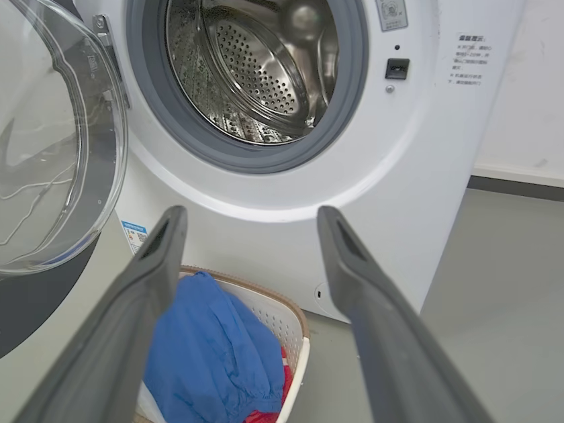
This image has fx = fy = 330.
**Question:** Say the depth of the spot at (x=421, y=274). Round it.
**Answer:** 52 centimetres.

**Question:** From where this photo was taken, how far away is the spot at (x=207, y=360)? Round it.
**Answer:** 49 centimetres.

**Question:** Next: the spot at (x=274, y=156) or the spot at (x=260, y=60), which is closer to the camera?
**Answer:** The spot at (x=274, y=156).

**Question:** Find the distance between the spot at (x=213, y=160) and the camera. Round it.
**Answer:** 53 centimetres.

